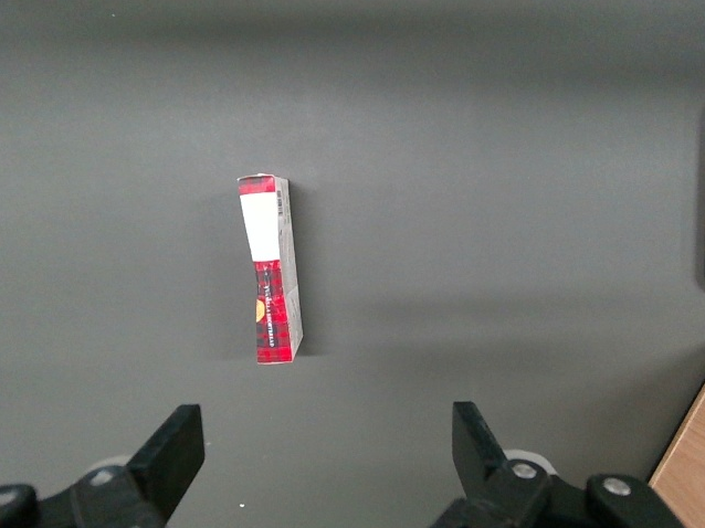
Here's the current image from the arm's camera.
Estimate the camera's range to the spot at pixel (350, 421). 57.5 centimetres
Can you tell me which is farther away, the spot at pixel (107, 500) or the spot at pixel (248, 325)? The spot at pixel (248, 325)
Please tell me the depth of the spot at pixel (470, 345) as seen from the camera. 55.5 centimetres
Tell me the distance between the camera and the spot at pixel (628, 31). 49.1 centimetres
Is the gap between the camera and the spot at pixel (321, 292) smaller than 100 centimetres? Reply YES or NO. YES
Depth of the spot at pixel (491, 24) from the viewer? 49.0 centimetres
